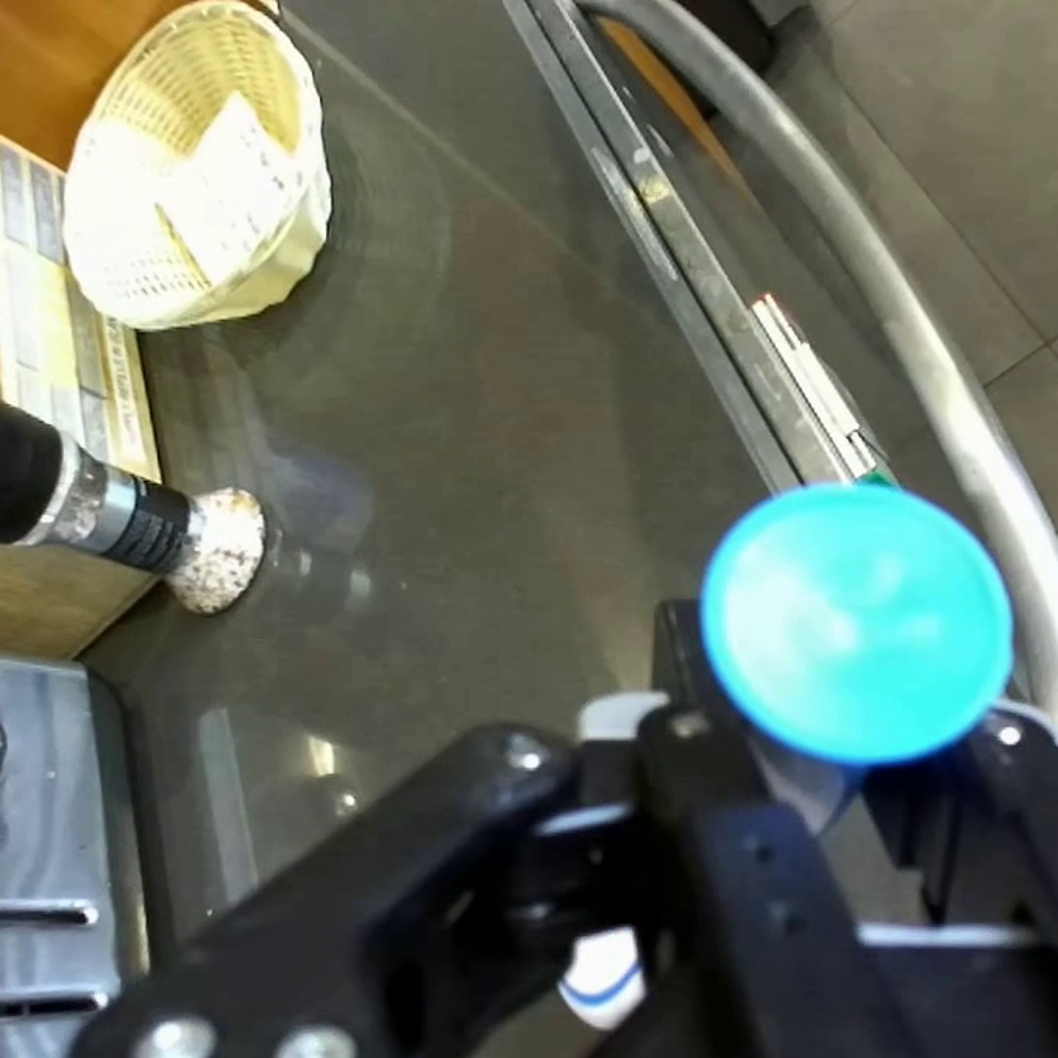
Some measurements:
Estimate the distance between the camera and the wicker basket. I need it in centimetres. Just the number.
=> 65.1
